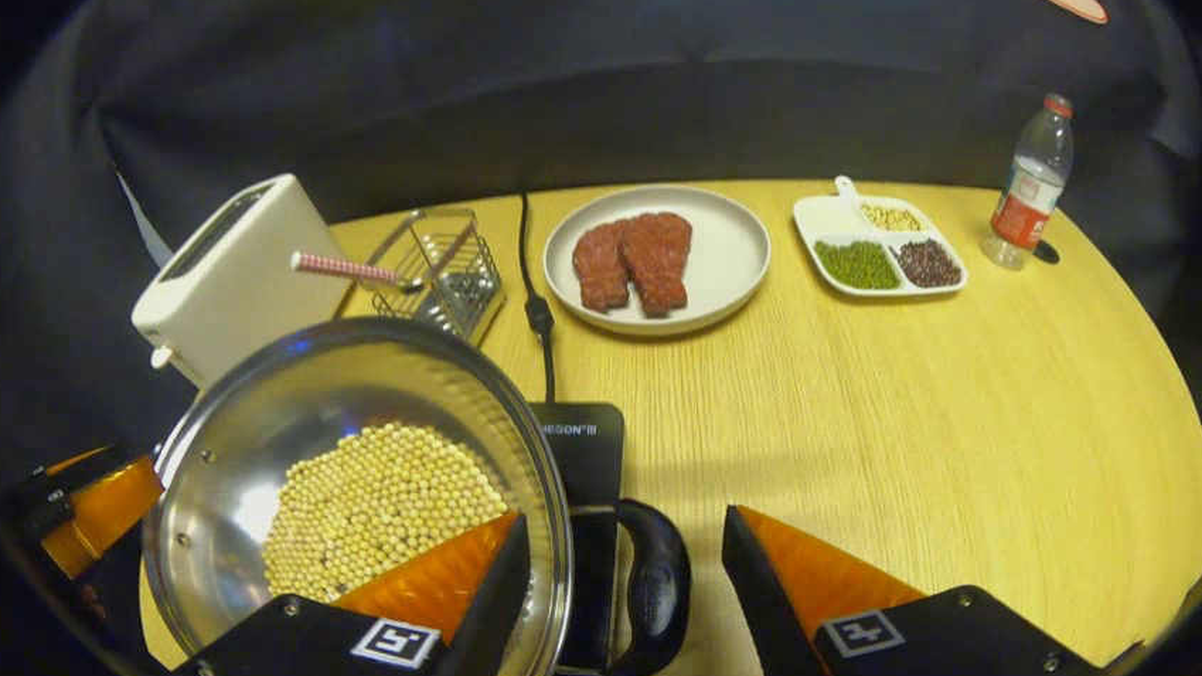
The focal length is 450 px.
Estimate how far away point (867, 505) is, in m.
0.237
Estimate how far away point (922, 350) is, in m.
0.309
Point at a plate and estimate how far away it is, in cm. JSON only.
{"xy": [729, 243], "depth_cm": 42.2}
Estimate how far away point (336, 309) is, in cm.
41.6
